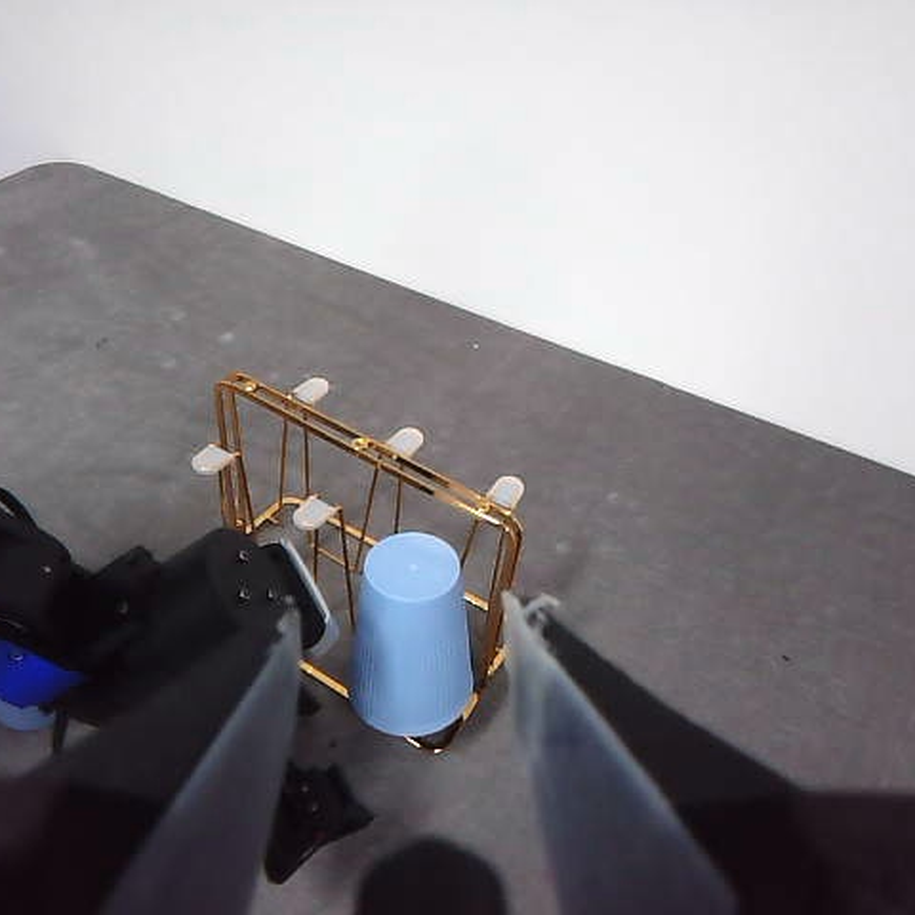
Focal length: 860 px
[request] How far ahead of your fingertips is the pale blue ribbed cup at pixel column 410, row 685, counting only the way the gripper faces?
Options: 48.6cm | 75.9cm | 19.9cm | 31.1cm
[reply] 31.1cm
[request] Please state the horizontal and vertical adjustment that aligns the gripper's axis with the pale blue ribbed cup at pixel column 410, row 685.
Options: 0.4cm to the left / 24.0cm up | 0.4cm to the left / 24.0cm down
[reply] 0.4cm to the left / 24.0cm down
